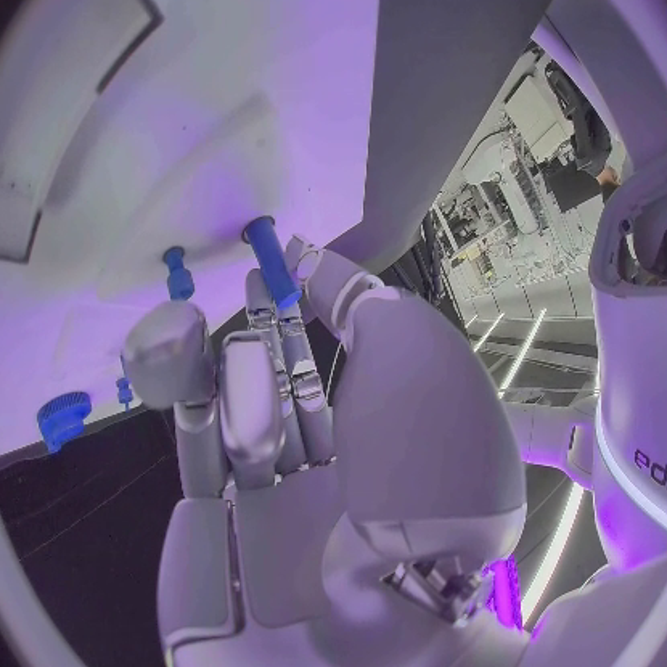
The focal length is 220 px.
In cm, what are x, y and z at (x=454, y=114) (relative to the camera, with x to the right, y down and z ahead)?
(9.7, -14.6, 12.7)

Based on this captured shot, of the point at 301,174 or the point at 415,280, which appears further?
the point at 415,280

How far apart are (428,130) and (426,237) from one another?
49.0cm

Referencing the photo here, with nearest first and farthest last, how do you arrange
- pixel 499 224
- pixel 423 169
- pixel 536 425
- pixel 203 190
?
pixel 203 190, pixel 423 169, pixel 536 425, pixel 499 224

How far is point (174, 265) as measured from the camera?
0.090m

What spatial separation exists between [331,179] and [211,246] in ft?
0.280

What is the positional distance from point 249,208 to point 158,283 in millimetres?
65

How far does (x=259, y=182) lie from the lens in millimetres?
99

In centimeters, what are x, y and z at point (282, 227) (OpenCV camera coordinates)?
(-3.7, -6.1, 14.7)

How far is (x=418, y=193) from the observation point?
249mm

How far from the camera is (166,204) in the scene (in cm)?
7.1

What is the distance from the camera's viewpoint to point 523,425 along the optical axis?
11.25 inches

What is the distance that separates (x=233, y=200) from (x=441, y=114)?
0.157 m

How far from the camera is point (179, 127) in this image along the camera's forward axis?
51 mm

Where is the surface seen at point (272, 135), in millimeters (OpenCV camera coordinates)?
(-28, -71, 80)

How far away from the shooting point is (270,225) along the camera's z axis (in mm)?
121

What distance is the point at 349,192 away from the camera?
0.534ft

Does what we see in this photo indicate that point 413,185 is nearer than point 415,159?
No

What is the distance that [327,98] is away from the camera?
0.077 meters

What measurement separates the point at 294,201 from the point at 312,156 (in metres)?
0.031

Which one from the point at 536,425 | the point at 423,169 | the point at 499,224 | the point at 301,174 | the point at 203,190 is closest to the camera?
the point at 203,190

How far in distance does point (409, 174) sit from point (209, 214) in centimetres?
18.6

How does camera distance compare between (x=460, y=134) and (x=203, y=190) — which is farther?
(x=460, y=134)
